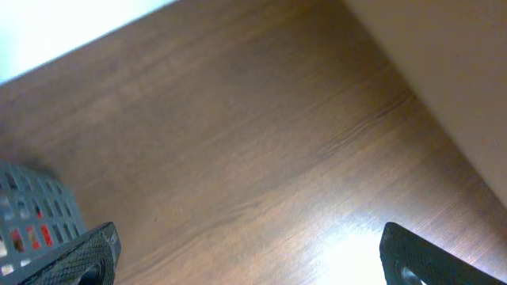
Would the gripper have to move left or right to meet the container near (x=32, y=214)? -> left
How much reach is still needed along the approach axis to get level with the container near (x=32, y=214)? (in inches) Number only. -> 6.0
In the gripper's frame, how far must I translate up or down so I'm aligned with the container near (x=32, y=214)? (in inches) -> down: 4.7
